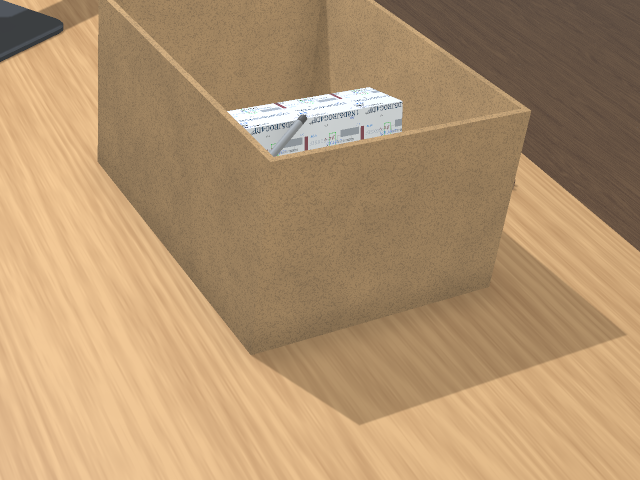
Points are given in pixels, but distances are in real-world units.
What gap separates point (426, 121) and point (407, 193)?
200mm

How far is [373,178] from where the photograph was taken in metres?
1.080

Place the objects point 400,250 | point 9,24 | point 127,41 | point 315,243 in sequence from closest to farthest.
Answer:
point 315,243
point 400,250
point 127,41
point 9,24

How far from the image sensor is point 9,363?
3.523 ft

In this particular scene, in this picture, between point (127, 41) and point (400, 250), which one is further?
point (127, 41)

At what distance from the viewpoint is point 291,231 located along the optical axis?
3.482 feet

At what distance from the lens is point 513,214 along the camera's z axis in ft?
4.602

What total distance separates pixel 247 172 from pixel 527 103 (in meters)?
2.814

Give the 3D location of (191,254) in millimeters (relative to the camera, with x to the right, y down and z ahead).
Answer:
(-135, 15, 1201)

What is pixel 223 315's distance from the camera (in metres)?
1.161

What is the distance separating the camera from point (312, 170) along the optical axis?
1.034 m

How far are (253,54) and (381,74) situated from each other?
0.575 ft

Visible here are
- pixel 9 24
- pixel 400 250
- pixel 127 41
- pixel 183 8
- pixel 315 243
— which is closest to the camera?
pixel 315 243

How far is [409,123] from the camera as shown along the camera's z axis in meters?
1.322

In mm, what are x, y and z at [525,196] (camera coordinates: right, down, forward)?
(260, -55, 1443)

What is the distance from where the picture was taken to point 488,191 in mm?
1179

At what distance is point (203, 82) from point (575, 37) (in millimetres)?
3098

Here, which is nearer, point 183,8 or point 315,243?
point 315,243

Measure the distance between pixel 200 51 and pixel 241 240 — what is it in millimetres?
378

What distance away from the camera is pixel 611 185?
3336 mm

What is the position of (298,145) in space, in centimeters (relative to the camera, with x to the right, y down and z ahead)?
(-2.2, -9.8, 118.5)

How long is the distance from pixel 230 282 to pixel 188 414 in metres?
0.149
